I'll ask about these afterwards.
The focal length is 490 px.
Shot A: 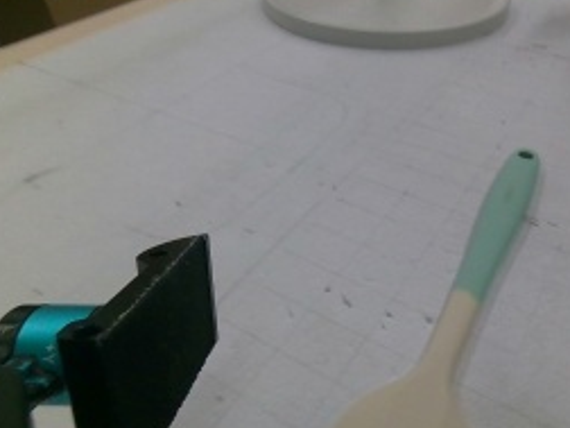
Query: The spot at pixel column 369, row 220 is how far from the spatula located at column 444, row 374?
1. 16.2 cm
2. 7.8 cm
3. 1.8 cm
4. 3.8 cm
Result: 2
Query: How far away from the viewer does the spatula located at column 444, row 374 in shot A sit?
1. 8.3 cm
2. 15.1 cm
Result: 2
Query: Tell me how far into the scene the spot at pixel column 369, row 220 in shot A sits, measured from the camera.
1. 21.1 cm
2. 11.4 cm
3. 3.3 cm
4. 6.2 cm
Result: 1
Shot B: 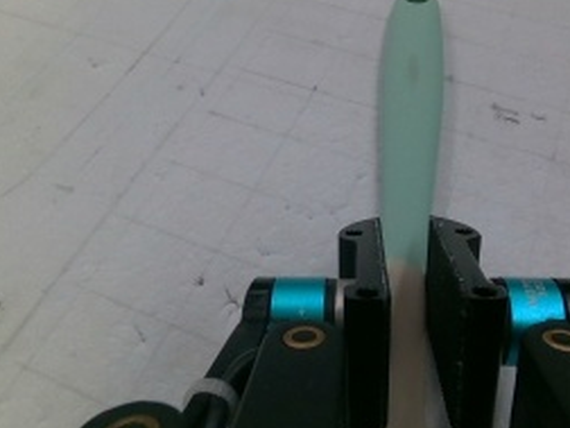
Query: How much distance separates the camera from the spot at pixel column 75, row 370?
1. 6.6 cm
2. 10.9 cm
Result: 2
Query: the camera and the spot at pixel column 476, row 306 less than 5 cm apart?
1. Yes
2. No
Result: 2
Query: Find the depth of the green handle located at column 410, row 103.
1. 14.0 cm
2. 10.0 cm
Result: 1
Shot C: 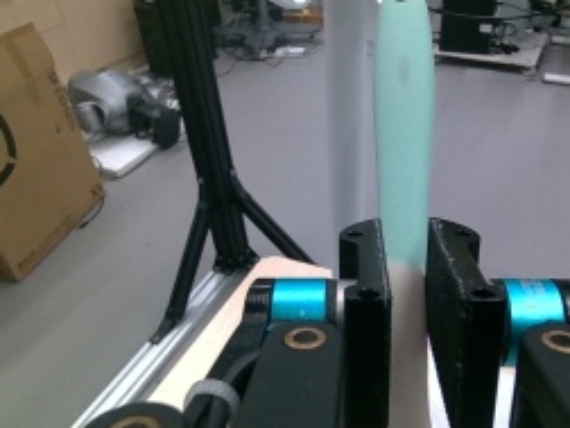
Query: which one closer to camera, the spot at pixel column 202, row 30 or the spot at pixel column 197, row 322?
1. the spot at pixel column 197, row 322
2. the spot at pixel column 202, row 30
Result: 2
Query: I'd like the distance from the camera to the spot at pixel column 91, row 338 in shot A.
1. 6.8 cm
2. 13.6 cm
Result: 1
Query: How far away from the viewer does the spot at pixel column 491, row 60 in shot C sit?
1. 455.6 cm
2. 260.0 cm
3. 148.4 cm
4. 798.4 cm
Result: 2
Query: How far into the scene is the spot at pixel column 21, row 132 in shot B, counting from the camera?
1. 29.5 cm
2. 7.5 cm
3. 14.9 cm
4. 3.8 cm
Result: 3
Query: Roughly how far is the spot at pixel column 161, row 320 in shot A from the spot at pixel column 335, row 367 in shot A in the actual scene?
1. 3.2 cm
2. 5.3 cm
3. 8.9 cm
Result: 3
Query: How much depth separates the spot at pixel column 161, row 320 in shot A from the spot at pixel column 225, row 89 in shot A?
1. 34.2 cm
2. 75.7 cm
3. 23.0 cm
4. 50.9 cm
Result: 3
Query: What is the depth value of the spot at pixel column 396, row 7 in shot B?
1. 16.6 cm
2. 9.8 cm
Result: 1
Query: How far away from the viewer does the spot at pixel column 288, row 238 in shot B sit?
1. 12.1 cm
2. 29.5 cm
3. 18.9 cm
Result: 1
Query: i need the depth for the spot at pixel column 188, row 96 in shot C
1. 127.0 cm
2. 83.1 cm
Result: 1
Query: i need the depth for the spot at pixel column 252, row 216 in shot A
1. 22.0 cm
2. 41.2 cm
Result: 1
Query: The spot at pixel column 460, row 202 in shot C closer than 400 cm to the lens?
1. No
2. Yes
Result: 2
